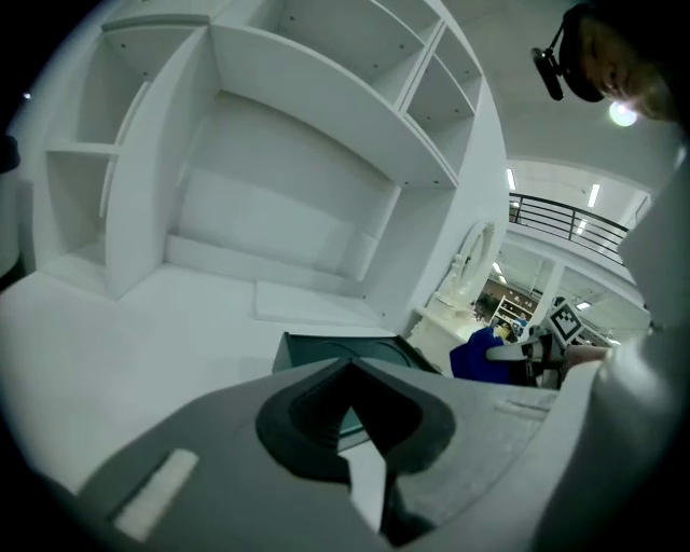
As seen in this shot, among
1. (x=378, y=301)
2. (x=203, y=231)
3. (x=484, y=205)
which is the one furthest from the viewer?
(x=484, y=205)

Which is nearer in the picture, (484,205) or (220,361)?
(220,361)

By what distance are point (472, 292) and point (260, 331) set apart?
166.0cm

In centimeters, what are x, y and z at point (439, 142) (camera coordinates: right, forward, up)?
(33.8, 44.6, 49.4)

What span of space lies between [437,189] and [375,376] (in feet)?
1.93

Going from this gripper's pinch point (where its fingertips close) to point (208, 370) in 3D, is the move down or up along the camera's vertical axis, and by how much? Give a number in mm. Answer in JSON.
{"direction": "down", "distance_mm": 78}

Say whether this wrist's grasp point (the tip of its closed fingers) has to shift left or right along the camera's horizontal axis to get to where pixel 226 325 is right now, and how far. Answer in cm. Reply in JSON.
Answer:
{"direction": "left", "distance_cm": 23.8}

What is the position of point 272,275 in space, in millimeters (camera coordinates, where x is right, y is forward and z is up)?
(-237, 487, 6)

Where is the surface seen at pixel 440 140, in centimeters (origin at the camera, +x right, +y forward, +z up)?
(34.3, 44.2, 50.3)

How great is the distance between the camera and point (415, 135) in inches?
11.00

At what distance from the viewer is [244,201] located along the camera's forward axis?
39.8 centimetres

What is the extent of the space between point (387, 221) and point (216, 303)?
0.65 m

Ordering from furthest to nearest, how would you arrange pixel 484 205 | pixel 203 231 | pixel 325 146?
pixel 484 205
pixel 325 146
pixel 203 231

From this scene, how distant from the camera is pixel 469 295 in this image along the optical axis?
1248mm

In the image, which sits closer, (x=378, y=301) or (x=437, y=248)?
(x=437, y=248)

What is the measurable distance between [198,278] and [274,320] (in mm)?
246

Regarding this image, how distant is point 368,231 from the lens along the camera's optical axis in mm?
630

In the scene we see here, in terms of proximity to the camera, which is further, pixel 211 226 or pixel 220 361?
pixel 211 226

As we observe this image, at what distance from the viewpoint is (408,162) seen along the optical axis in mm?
403

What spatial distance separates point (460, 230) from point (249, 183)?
118.2cm

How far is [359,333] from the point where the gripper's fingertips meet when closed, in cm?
34.6

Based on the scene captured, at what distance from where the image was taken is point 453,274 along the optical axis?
1009 mm

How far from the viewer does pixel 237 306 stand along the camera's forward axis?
1.066ft

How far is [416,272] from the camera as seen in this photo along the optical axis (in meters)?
0.49

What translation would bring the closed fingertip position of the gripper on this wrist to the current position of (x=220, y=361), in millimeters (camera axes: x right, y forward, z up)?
(-198, 82, -74)

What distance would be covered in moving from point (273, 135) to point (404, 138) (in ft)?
1.19

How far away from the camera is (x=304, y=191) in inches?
18.36
